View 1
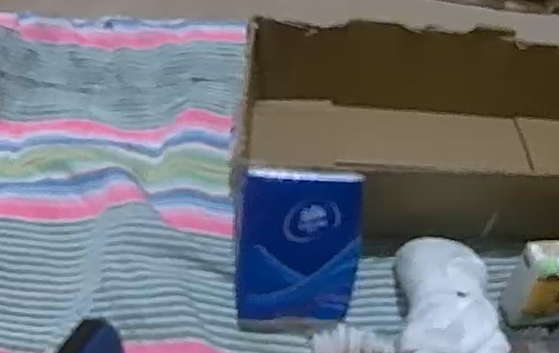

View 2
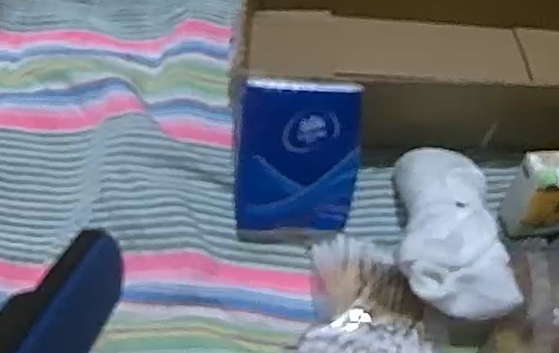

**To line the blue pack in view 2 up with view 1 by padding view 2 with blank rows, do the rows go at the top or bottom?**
top

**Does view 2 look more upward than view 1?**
no

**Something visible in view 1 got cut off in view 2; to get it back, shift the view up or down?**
up

